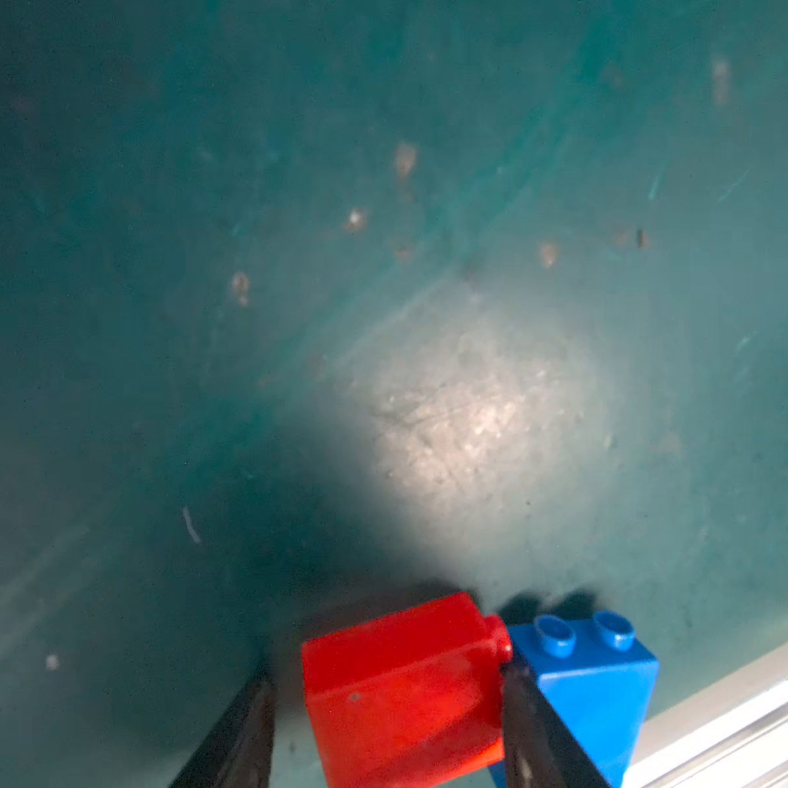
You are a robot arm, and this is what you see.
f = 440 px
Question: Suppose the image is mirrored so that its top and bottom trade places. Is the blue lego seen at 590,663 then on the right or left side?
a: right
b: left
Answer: a

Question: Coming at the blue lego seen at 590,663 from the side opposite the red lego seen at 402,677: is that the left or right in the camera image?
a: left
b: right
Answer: b

